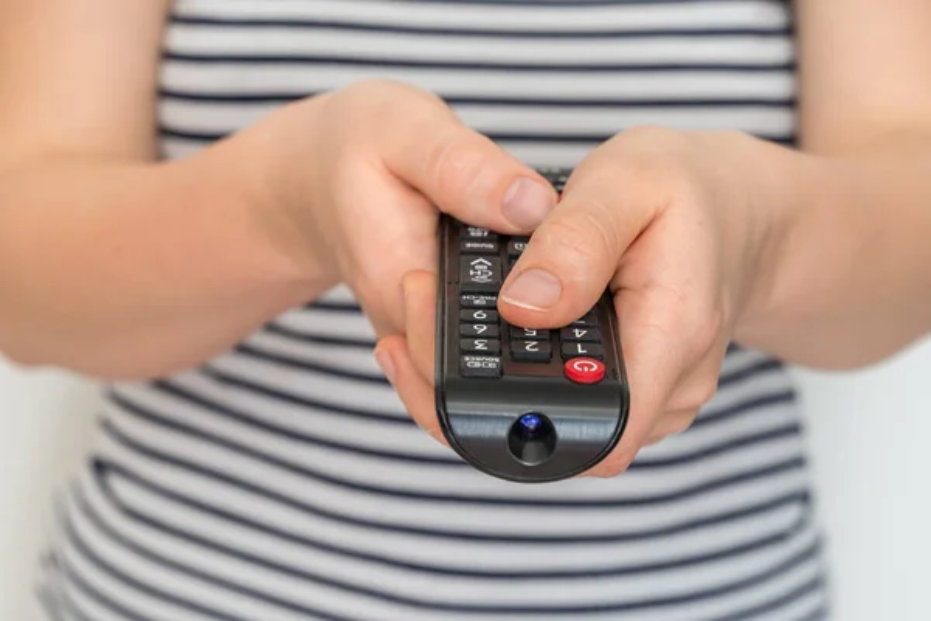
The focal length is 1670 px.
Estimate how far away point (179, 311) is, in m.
0.591
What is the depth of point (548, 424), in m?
0.413
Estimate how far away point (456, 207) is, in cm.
47.0
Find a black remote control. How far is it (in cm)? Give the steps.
Position in the image: (520, 368)
Endpoints: (446, 216), (573, 474)
Size in the image = √((573 − 446)² + (474 − 216)²) = 288 px
Real size ≈ 7.2 cm
Depth = focal length × real size ÷ size in the image = 1670 × 7.2 ÷ 288 = 41.8 cm
